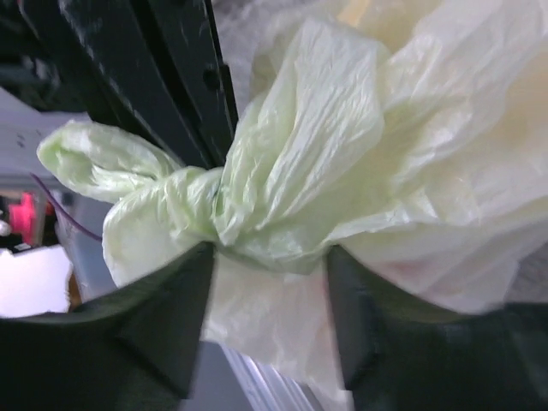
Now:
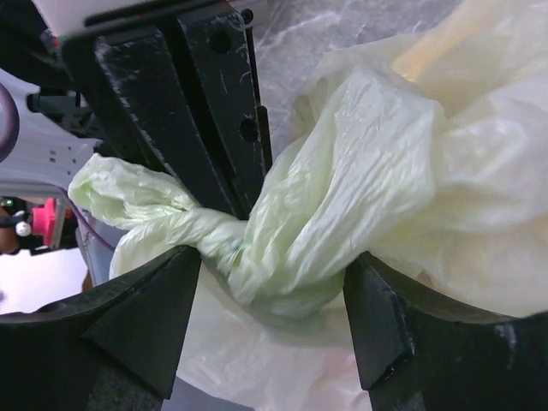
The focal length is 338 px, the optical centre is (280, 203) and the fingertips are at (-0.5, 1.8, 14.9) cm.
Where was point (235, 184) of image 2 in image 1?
[201, 131]
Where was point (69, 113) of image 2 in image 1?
[27, 83]
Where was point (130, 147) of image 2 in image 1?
[99, 104]
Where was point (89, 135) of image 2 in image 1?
[52, 108]
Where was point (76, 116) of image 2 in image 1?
[35, 88]
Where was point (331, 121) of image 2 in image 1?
[292, 68]
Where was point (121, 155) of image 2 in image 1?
[91, 116]
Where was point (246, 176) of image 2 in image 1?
[211, 124]
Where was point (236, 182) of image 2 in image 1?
[203, 130]
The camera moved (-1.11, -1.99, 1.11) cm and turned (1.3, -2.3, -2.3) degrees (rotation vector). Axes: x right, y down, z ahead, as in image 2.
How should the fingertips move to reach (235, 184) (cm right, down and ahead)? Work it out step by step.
Match in image 1: (201, 131)
Lens distortion: small
Corrected for the turn = (201, 131) rotated by (-1.3, 2.3, 2.3) degrees = (218, 137)
Parallax in y = 137 - 184 = -47 px
Pixels from centre = 137 - 203 = -66 px
Depth = (focal length * move down - pixels from centre * move ahead) / parallax = (338 * (-1.99) - (-66) * 1.11) / (-47) = (-672.62 - (-73.26)) / (-47) = -599.36 / (-47) = 12.8 cm
Right of the camera = (x - centre x) * depth / focal length = (235 - 280) * 12.8 / 338 = -1.7 cm
Down from the camera = (y - centre y) * depth / focal length = (184 - 203) * 12.8 / 338 = -0.7 cm
From the fingertips = (right, down, depth) - fingertips = (-1.7, -0.7, 12.8) - (-0.5, 1.8, 14.9) = (-1.2, -2.5, -2.1) cm
Between the fingers? no
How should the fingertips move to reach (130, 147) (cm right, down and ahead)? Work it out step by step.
Match in image 1: (99, 104)
Lens distortion: small
Corrected for the turn = (99, 104) rotated by (-1.3, 2.3, 2.3) degrees = (121, 107)
Parallax in y = 107 - 147 = -40 px
Pixels from centre = 107 - 203 = -96 px
Depth = (focal length * move down - pixels from centre * move ahead) / parallax = (338 * (-1.99) - (-96) * 1.11) / (-40) = (-672.62 - (-106.56)) / (-40) = -566.06 / (-40) = 14.2 cm
Right of the camera = (x - centre x) * depth / focal length = (130 - 280) * 14.2 / 338 = -6.3 cm
Down from the camera = (y - centre y) * depth / focal length = (147 - 203) * 14.2 / 338 = -2.4 cm
From the fingertips = (right, down, depth) - fingertips = (-6.3, -2.4, 14.2) - (-0.5, 1.8, 14.9) = (-5.8, -4.2, -0.7) cm
Between the fingers? no
